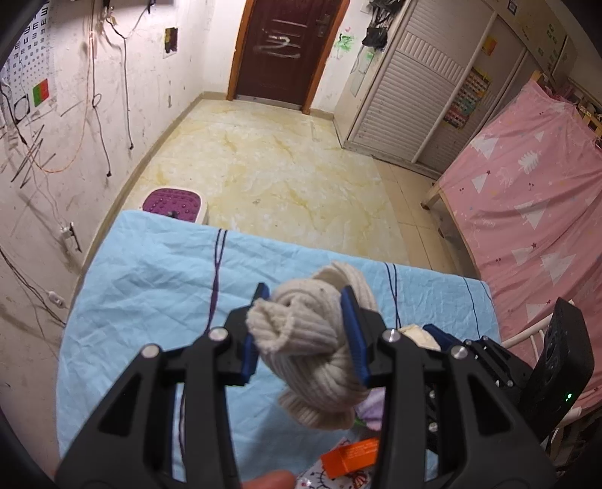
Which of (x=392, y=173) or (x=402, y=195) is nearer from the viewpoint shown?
(x=402, y=195)

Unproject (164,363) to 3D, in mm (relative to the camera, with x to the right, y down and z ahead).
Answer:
(-49, 44, 62)

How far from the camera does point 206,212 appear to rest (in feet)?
3.512

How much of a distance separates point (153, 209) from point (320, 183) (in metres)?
1.080

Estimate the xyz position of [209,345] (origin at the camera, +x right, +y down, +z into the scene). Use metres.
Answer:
(-0.033, 0.037, 0.069)

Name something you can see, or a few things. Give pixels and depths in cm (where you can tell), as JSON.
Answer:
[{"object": "knotted beige knit sock", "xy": [320, 354], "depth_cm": 9.7}, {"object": "light blue table", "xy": [151, 278], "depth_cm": 18.5}, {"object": "purple stool", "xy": [175, 199], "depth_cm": 100.8}, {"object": "orange box", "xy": [350, 455]}, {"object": "pink-covered bed", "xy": [527, 196]}, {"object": "printed wrapper", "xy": [340, 481]}]

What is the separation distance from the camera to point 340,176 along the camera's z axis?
169.5cm

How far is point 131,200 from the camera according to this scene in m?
1.054

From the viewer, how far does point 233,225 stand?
1175 millimetres

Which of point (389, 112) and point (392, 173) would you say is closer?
point (389, 112)

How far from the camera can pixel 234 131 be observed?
1709 mm

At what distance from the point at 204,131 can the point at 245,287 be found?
1.829 meters

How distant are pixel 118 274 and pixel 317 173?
1.574m

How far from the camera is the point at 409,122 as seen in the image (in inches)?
68.42

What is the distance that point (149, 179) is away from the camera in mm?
1182

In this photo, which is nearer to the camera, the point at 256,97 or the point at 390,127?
the point at 390,127

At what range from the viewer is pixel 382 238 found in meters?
1.436

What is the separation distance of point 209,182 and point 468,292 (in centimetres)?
138.0
